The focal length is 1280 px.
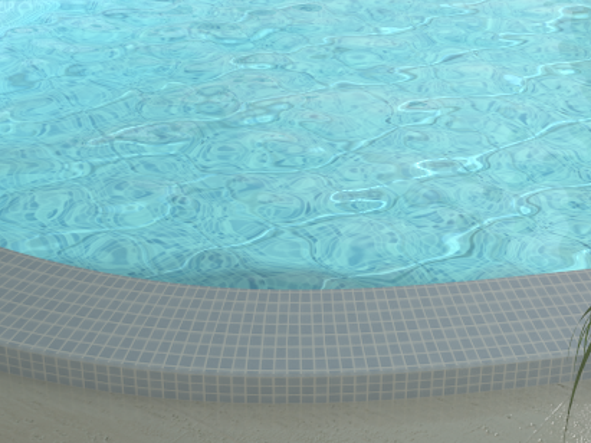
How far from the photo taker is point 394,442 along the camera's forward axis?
276 cm

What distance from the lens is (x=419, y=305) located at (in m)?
3.08

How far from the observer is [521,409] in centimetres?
286

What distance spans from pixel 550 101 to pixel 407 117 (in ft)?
1.96

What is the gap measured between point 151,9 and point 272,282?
7.58 feet

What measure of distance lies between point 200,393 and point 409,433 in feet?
1.56

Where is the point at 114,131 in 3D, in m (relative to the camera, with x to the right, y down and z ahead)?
(-0.64, -0.32, 4.68)

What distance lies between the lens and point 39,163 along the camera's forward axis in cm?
446

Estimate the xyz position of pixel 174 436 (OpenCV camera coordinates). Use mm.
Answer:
(-258, 464, 2792)

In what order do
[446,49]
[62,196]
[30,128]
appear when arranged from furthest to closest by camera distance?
[446,49], [30,128], [62,196]

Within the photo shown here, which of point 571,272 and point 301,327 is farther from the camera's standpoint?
point 571,272

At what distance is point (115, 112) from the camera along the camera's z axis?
4814mm

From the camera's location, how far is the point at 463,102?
16.2 ft

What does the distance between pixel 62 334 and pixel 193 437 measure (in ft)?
1.39

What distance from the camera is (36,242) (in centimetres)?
400

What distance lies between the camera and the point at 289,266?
3879 millimetres

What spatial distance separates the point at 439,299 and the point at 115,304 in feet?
2.54

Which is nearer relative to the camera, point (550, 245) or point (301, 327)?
point (301, 327)

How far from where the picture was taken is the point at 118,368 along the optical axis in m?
2.89

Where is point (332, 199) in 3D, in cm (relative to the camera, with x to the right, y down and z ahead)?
(13, -7, 425)

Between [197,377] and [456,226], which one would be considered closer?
[197,377]

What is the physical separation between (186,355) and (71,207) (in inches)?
55.3

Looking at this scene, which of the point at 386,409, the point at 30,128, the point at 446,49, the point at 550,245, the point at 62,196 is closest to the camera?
the point at 386,409
